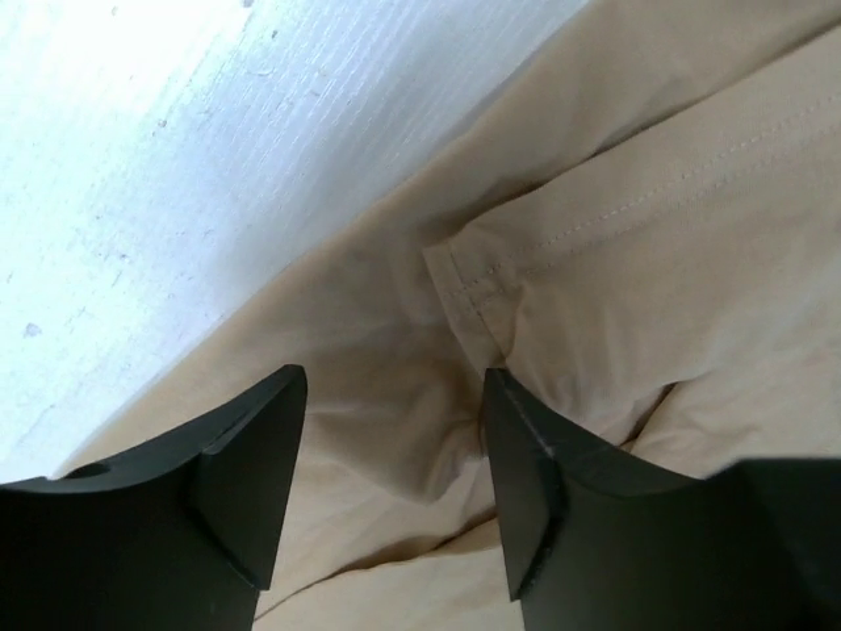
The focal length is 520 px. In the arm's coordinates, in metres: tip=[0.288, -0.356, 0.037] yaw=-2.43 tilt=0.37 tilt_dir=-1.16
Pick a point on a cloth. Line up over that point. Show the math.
Cloth: pixel (623, 239)
Spot straight below the gripper: (389, 354)
Offset right in the picture ≈ 0.062 m
Offset up in the picture ≈ 0.040 m
Picture right, in the arm's axes = (cos(yaw), sin(yaw)) = (cos(-2.43), sin(-2.43)) = (-0.757, -0.653)
Picture up, in the arm's axes = (-sin(yaw), cos(yaw)) = (0.653, -0.757)
Move = offset right × picture right + offset up × picture up = 0.062 × (-0.757, -0.653) + 0.040 × (0.653, -0.757) = (-0.021, -0.071) m
Target = tip + move = (0.288, -0.356) + (-0.021, -0.071) = (0.267, -0.427) m
Distance to move = √((-0.021)² + (-0.071)²) = 0.074 m
Lined up before the move (within 0.02 m)? 0.074 ≥ 0.02, so no
